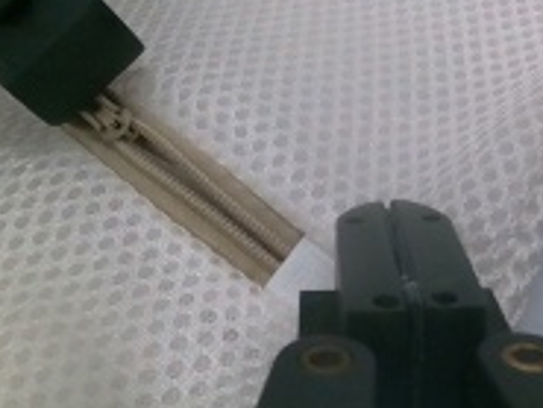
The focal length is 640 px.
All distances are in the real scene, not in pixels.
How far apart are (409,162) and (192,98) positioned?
0.138ft

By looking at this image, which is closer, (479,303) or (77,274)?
(479,303)

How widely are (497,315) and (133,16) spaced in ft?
0.37

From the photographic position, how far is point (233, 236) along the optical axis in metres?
0.10

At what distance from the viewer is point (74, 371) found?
91mm

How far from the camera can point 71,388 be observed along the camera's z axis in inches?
3.53

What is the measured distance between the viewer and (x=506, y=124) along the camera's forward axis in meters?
0.11

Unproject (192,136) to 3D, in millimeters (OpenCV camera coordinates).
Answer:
(-13, -12, 113)

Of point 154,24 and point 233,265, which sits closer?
point 233,265

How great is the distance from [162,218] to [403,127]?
0.05 meters

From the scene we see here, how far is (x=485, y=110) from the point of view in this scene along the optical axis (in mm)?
114

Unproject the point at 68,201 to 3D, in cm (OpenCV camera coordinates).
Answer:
(-3.2, 0.0, 10.6)

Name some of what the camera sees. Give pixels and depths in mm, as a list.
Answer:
- slider [110, 127]: 112 mm

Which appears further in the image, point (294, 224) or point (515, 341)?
point (294, 224)

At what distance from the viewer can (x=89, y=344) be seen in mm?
93

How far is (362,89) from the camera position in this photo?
125mm

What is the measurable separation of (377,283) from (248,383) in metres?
0.02

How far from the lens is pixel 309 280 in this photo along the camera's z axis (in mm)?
95
